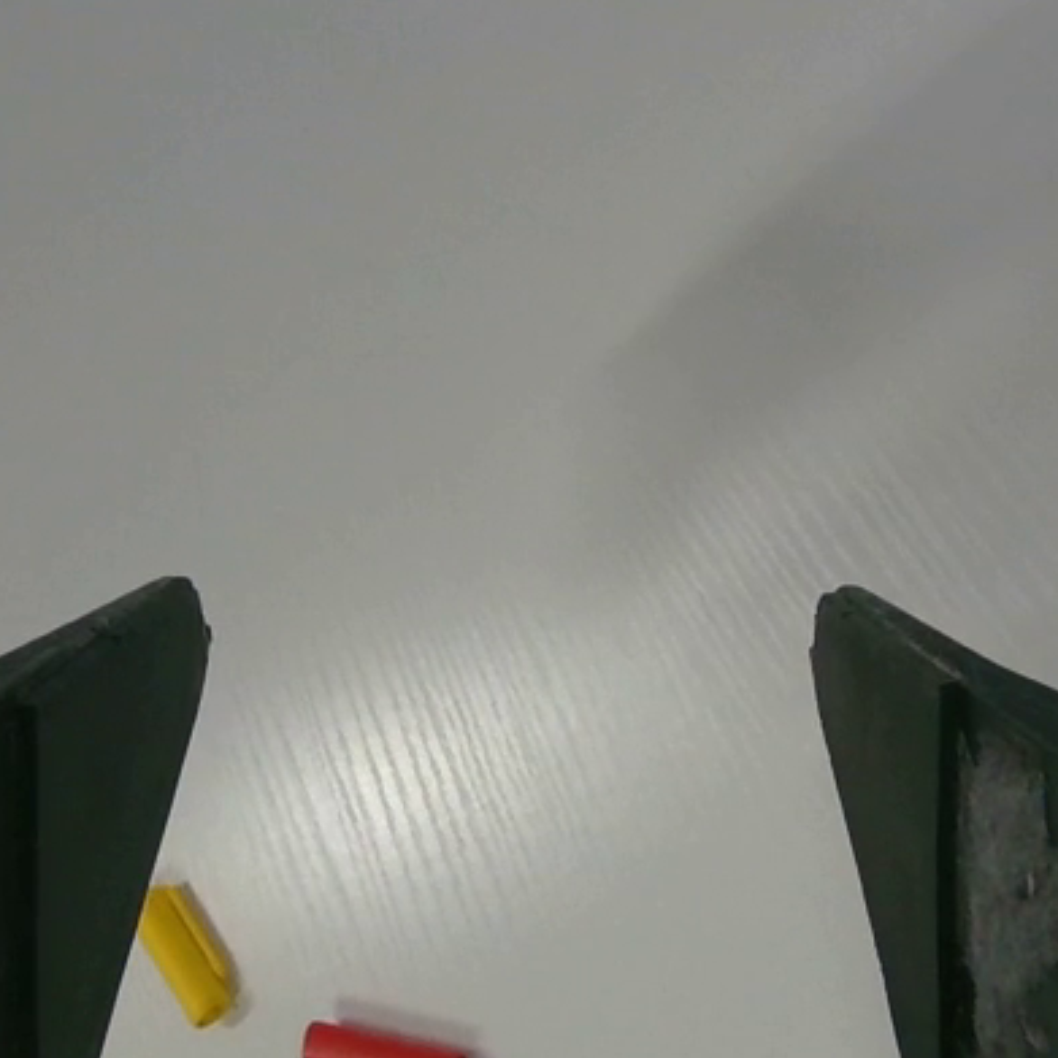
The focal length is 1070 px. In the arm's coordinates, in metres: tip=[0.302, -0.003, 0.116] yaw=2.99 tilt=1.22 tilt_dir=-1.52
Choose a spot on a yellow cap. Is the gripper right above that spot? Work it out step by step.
Yellow cap: pixel (177, 937)
Where the gripper would land: (757, 671)
Offset right in the image ~ -0.161 m
Offset up in the image ~ -0.066 m
Image right, in the arm's axes = (cos(yaw), sin(yaw)) = (cos(2.99), sin(2.99)) = (-0.989, 0.151)
Image up, in the arm's axes = (-sin(yaw), cos(yaw)) = (-0.151, -0.989)
Move = offset right * image right + offset up * image up = -0.161 * (-0.989, 0.151) + (-0.066) * (-0.151, -0.989) = (0.169, 0.041) m
New position = tip + move = (0.302, -0.003) + (0.169, 0.041) = (0.471, 0.038) m
Length of the move = sqrt(0.169**2 + 0.041**2) = 0.174 m
Lined up (within 0.02 m)? 0.174 >= 0.02, so no
